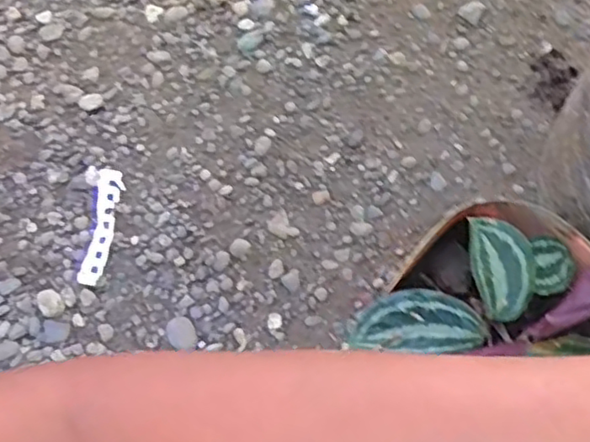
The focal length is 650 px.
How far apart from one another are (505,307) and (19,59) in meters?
0.484

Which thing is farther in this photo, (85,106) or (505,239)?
(85,106)

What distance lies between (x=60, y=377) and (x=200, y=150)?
37.6 cm

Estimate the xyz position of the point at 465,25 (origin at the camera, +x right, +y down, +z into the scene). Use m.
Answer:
(0.157, -0.181, 0.598)

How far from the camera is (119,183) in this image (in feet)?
1.865

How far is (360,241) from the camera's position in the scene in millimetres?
545

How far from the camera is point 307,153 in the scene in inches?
22.50

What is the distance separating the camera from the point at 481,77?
22.95 inches

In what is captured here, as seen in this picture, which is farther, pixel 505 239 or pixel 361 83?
pixel 361 83

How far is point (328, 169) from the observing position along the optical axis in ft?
1.861

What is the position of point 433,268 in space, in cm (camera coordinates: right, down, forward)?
(9.0, 3.1, 42.1)

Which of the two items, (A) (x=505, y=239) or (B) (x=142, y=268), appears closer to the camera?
(A) (x=505, y=239)

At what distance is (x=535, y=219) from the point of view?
39.7cm

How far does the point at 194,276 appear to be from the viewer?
541mm

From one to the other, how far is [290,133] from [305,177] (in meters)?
0.045

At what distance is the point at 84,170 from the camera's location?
56.8 centimetres

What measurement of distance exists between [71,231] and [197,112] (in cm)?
15.0

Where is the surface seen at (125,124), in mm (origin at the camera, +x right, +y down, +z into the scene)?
(-150, -86, 588)

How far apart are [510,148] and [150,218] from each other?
315 millimetres

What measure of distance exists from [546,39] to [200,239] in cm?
35.8

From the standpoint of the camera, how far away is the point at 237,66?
1.978 ft
